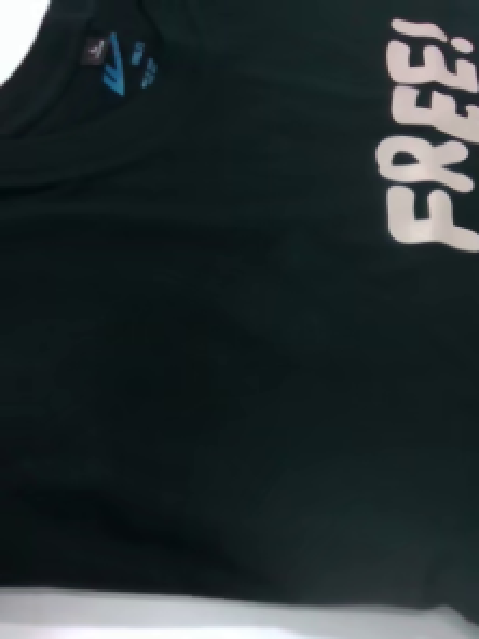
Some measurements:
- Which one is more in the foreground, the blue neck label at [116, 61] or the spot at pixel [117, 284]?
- the spot at pixel [117, 284]
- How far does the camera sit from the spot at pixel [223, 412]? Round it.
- 0.23 m
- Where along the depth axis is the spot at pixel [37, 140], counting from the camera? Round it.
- 0.28 m
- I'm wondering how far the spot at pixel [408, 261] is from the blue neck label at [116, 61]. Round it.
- 0.18 m
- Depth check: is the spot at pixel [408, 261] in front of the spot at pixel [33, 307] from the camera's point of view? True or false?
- false
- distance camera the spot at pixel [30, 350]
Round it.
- 0.23 m
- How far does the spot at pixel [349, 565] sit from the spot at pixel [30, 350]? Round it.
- 0.14 m
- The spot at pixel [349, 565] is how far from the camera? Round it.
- 0.21 m
